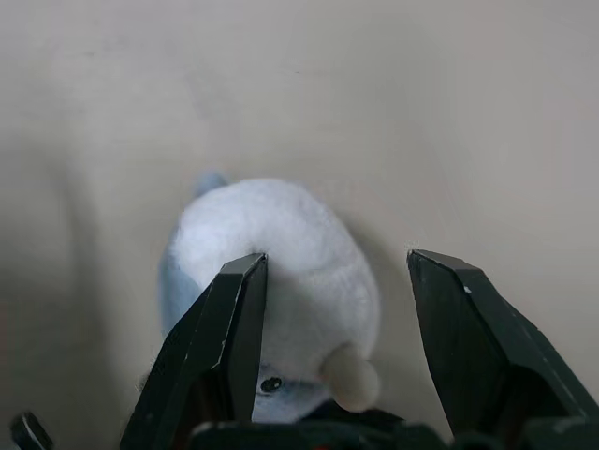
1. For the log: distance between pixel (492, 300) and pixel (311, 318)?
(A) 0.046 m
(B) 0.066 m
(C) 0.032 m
A
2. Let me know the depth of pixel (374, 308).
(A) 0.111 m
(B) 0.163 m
A
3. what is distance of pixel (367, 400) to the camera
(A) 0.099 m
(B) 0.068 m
A
